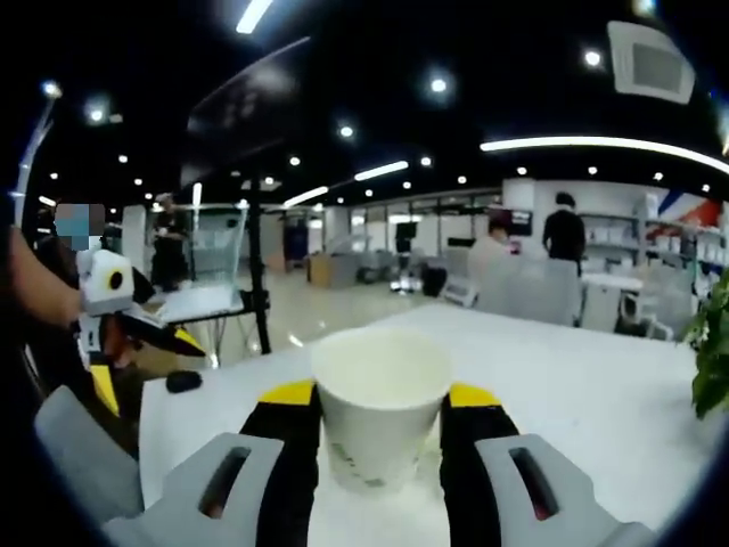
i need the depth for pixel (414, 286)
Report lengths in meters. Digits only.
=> 5.18
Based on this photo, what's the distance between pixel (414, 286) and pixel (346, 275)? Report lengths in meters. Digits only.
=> 1.59
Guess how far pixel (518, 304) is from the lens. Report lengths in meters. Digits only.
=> 0.89
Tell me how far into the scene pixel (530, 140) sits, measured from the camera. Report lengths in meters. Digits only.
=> 2.42
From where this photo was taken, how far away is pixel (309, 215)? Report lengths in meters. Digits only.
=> 5.93
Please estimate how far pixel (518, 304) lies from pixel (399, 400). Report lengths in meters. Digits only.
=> 1.01
